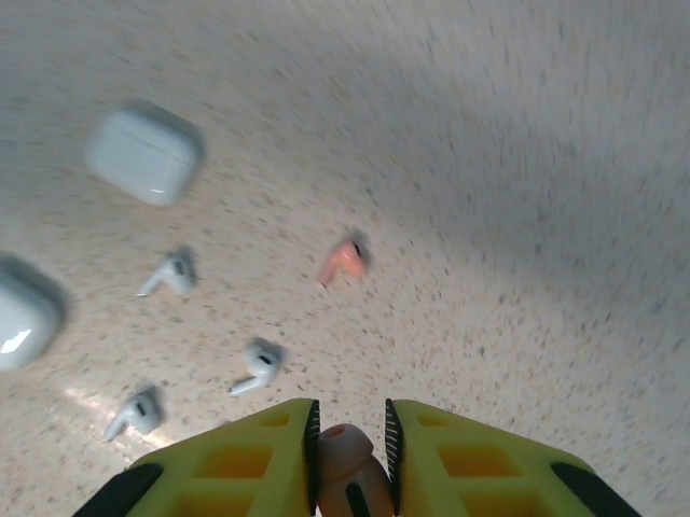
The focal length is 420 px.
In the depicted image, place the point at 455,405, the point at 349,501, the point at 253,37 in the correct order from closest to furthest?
the point at 349,501, the point at 455,405, the point at 253,37

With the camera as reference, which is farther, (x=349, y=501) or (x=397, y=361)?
(x=397, y=361)

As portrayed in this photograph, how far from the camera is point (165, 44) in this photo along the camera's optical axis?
260 mm

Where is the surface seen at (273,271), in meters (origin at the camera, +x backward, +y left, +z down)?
(-0.245, 0.042, 0.005)

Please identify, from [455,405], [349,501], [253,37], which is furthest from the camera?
[253,37]

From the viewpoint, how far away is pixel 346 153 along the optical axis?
25.0 cm

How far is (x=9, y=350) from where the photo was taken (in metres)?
0.227

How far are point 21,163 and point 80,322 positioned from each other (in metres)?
0.106

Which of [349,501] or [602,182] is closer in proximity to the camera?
[349,501]

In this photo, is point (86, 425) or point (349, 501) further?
point (86, 425)

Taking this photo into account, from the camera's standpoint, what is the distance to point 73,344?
0.800ft

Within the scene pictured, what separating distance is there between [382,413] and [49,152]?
254 millimetres

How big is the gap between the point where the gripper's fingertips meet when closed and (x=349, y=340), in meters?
0.147

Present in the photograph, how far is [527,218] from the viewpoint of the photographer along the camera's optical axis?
244 mm

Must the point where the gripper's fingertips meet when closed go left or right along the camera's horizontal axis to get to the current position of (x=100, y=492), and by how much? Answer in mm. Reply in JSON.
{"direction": "left", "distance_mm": 34}

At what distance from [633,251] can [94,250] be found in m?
0.315

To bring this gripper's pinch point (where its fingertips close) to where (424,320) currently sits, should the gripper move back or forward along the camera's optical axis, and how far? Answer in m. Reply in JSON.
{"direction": "forward", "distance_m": 0.147}

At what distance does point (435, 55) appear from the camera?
25.5 cm

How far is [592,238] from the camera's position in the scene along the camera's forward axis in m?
0.242

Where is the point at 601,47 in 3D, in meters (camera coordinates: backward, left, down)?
(-0.252, -0.154, -0.130)

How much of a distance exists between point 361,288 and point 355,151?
0.266ft

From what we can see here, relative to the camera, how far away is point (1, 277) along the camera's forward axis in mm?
235

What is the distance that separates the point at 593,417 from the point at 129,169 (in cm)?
29.3

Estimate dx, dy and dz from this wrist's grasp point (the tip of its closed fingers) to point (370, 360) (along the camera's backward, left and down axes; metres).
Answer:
(-0.146, -0.012, 0.021)

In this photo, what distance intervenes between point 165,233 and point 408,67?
176mm

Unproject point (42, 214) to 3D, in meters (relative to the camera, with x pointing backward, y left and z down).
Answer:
(-0.252, 0.183, -0.029)

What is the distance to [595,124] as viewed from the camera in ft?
0.813
